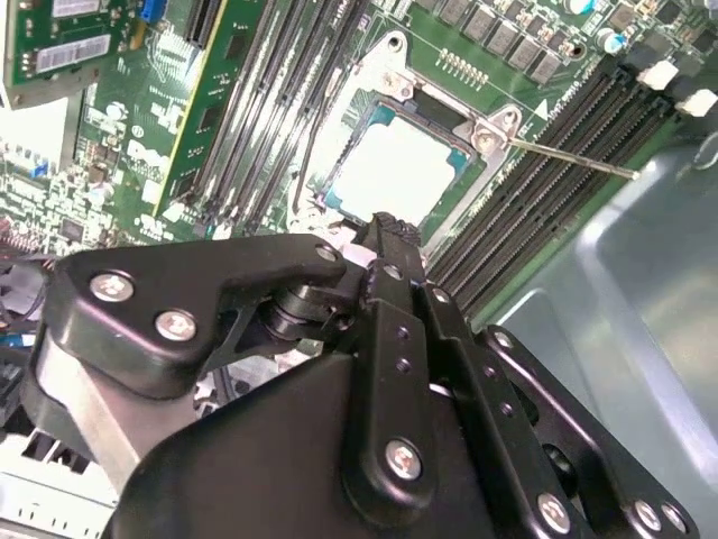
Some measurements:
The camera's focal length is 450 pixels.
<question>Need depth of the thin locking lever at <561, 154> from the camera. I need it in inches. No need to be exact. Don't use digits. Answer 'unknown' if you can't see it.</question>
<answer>eight inches</answer>
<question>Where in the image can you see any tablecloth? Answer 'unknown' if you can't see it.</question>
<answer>unknown</answer>
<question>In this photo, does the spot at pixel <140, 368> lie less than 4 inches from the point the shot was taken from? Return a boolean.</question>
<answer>true</answer>
